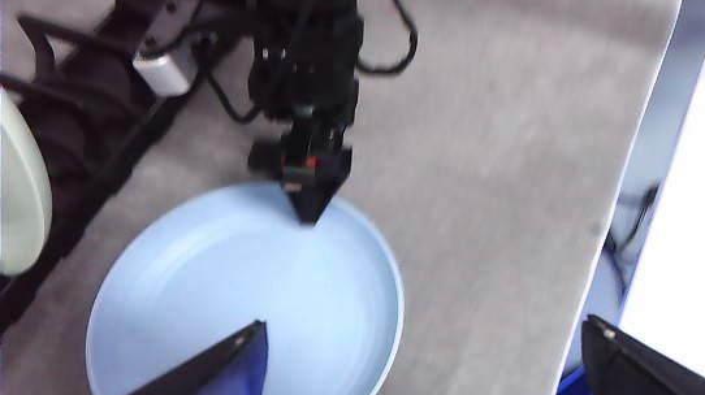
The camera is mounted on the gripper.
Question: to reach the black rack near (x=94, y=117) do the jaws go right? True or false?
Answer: false

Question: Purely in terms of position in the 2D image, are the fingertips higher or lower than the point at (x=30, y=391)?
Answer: In the 2D image, the fingertips appear higher than the point at (x=30, y=391).

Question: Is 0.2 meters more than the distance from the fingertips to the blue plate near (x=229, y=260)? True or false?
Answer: false

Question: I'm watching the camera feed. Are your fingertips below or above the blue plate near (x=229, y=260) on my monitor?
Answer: The fingertips appear below the blue plate near (x=229, y=260) in the image.

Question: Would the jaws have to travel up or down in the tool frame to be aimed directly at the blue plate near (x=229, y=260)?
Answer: Go down.

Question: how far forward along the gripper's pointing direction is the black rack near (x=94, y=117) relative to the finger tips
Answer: Around 12.3 inches forward.

